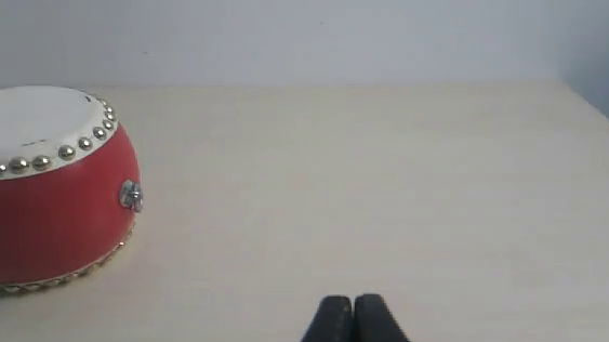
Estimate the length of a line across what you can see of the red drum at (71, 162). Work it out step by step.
Real size ≈ 13.2 cm
Edge pixels: (71, 89), (71, 277)
Size in the image = 277 - 89 = 188 px
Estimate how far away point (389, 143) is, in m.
0.556
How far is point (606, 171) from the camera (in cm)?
52.7
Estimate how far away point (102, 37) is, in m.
0.598
